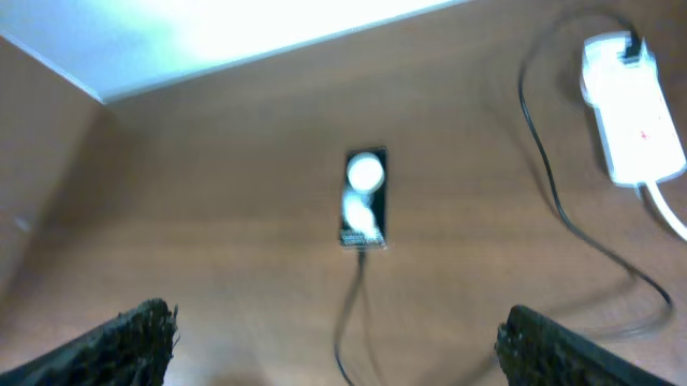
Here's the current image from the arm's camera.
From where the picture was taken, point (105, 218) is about 0.765 metres away.
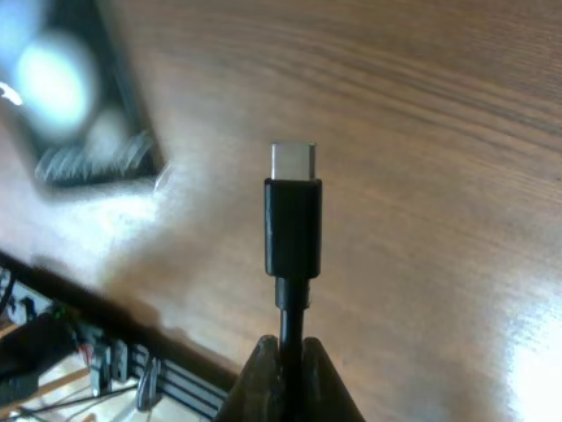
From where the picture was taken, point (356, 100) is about 0.308 metres away.
